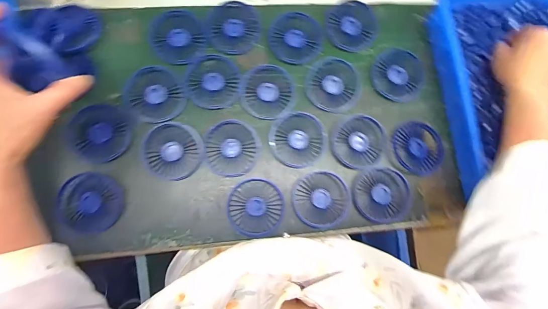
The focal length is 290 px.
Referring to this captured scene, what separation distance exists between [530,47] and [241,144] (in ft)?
1.46

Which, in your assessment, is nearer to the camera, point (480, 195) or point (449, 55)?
point (480, 195)

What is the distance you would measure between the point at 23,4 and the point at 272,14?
1.227 feet

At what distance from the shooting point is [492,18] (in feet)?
1.67

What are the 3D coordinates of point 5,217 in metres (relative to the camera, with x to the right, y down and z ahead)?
(-0.279, 0.065, 0.306)

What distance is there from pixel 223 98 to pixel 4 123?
26.6 cm

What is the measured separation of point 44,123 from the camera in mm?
325

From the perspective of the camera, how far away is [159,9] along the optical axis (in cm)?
47.2

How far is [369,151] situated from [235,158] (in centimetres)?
22.0

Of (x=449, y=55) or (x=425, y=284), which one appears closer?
(x=425, y=284)

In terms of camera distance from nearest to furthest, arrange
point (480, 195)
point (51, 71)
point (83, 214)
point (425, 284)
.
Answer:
point (425, 284) < point (51, 71) < point (480, 195) < point (83, 214)

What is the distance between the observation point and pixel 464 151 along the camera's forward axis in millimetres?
470

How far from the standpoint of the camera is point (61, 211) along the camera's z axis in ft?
1.41

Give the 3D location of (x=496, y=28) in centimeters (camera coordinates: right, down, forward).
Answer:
(38.2, -21.6, 50.5)

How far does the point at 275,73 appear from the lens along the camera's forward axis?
1.600 feet

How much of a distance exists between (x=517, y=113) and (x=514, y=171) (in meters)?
0.10

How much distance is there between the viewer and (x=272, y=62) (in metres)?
0.49

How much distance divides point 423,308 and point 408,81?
369 mm

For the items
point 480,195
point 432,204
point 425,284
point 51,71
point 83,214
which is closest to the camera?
point 425,284

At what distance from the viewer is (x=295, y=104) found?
1.584 feet

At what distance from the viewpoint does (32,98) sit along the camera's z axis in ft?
1.02

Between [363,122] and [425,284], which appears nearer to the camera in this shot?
[425,284]

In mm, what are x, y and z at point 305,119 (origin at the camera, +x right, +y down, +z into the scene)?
(52, -57, 475)
